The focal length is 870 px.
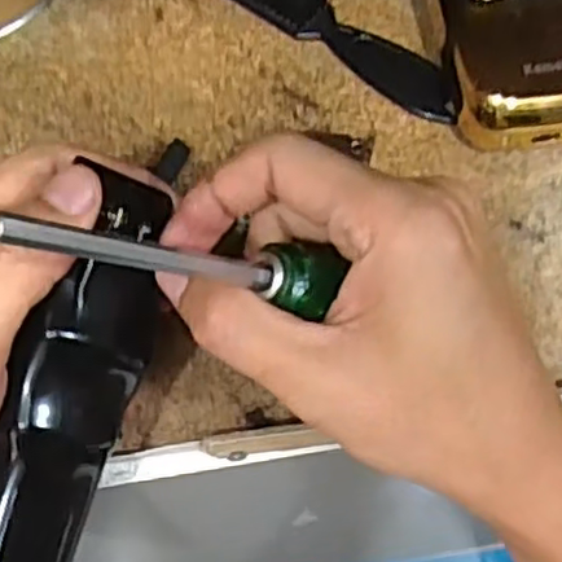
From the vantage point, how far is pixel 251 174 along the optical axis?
0.848ft

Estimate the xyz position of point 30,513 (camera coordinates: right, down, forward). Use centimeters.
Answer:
(-8.1, 7.5, 27.4)

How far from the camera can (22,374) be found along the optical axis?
0.263m

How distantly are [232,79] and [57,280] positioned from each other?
0.163m

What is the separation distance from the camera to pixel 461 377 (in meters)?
0.239

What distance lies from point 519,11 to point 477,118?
43mm

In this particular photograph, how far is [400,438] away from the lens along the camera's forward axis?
0.244 meters

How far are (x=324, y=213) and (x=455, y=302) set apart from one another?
4.4 cm

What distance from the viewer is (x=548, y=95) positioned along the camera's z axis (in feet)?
1.136

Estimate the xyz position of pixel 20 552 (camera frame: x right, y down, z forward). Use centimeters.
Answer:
(-8.4, 8.7, 27.1)

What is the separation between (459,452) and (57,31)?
267 millimetres

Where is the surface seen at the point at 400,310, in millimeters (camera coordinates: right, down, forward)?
(33, 8, 238)

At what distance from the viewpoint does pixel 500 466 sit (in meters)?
0.247

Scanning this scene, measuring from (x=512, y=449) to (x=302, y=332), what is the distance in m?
0.070

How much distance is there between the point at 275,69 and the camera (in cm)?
39.2

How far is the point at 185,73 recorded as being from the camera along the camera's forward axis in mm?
391

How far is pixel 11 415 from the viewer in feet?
0.863

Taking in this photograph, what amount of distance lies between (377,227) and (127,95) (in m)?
0.186
